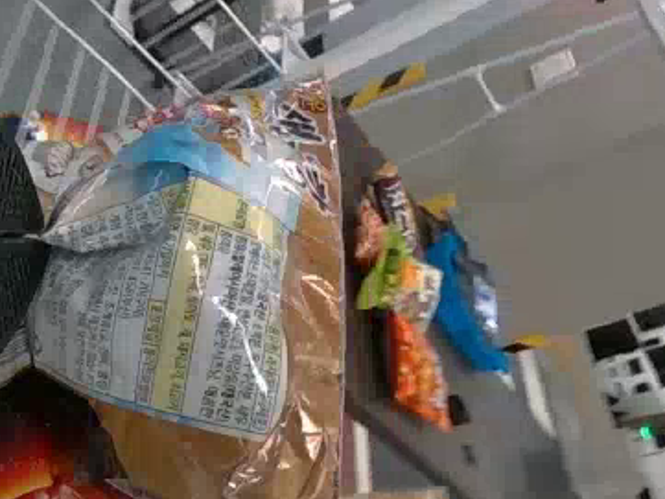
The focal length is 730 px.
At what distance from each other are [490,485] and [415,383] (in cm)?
47.3

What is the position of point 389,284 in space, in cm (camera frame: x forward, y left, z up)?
(127.4, -9.7, -6.0)

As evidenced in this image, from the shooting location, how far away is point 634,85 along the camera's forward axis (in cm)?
185.5

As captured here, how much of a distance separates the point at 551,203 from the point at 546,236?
0.134 metres

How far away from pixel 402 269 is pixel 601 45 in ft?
3.306

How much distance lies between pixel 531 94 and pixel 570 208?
0.329 meters

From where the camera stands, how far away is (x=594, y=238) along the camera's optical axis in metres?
2.096

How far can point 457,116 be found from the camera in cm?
200.0

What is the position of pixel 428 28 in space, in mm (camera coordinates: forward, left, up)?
(530, -69, 162)

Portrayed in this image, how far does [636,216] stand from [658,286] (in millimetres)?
343

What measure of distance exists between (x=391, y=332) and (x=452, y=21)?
812 millimetres

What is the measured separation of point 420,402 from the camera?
1.255m

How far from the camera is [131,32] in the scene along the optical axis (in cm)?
239.9

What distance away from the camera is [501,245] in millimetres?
2114

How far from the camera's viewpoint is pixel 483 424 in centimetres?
165.5

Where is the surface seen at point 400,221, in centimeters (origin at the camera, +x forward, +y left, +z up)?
(151.5, -13.9, 5.8)

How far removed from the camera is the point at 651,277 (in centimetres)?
222.3

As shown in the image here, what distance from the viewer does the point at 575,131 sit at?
1.893 metres
